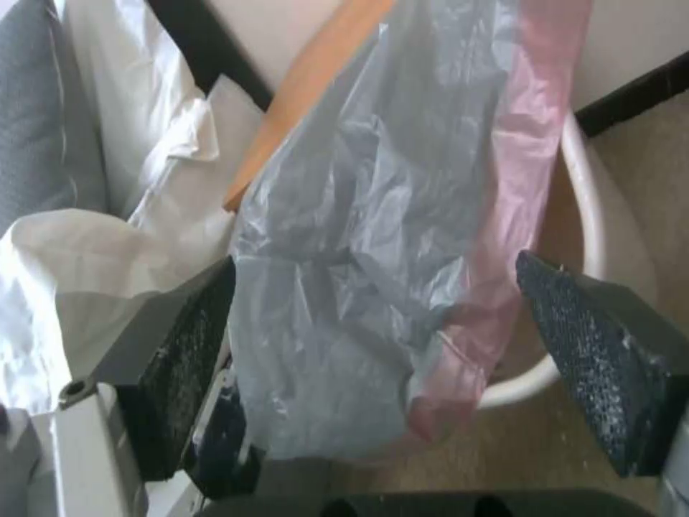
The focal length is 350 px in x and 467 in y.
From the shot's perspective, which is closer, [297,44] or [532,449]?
[532,449]

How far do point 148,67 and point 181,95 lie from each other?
0.216ft

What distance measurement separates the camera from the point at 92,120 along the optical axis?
24.55 inches

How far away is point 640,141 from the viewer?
0.61 metres

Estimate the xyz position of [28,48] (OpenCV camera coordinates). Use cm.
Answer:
(-51.0, -25.3, 56.0)

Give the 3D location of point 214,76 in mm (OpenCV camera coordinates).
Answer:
(-274, -287, 735)

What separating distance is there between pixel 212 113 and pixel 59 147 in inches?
9.37

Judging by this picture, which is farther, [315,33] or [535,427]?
[315,33]

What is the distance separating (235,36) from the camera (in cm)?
74.8

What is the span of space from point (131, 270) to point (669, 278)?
2.393 ft

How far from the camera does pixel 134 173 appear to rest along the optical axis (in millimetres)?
639

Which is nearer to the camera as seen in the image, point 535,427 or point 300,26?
point 535,427

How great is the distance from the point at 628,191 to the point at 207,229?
2.347ft

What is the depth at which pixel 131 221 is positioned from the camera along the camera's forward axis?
0.53 meters

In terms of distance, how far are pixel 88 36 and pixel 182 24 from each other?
0.16 metres

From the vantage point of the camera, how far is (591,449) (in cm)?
47.5

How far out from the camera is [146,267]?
439 mm

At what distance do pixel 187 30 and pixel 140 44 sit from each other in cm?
10.7

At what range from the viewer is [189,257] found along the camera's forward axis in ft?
1.83

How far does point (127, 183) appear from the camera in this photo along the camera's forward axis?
25.31 inches

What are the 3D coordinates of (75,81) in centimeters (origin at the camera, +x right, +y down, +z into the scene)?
(-46.0, -22.6, 59.1)
